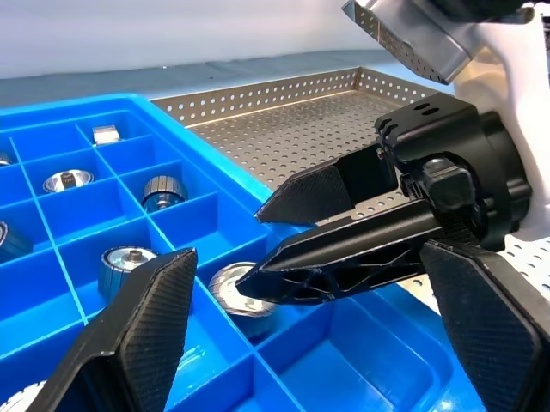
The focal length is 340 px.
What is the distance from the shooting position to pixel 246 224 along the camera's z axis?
0.207 metres

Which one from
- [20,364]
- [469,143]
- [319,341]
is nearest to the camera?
[469,143]

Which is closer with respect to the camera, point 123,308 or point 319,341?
point 123,308

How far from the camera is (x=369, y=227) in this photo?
11.6 cm

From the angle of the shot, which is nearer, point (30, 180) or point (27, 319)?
point (27, 319)

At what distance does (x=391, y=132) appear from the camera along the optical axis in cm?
12.6

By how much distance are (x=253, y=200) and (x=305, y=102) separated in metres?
0.394

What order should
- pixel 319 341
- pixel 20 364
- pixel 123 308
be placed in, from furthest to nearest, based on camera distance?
pixel 319 341 → pixel 20 364 → pixel 123 308

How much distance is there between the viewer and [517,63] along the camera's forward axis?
10.0 centimetres

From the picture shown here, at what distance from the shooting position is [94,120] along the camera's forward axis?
28.7cm

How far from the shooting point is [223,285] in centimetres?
17.3

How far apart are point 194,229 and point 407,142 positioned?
15.5 cm

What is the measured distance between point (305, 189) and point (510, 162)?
0.292 feet

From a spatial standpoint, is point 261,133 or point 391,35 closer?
point 391,35

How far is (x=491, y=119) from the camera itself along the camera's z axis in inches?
4.44

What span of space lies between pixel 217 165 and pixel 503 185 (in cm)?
15.7

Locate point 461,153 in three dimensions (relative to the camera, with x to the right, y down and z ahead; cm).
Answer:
(6.2, -1.9, 10.9)

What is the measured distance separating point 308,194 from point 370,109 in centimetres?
42.5

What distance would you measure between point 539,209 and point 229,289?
0.134m

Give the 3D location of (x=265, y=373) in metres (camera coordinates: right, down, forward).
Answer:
(-0.003, 0.063, 0.128)

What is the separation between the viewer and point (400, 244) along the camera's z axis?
10.8cm

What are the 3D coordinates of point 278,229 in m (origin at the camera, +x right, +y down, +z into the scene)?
(0.002, 0.011, 0.188)

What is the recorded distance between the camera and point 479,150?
109 mm
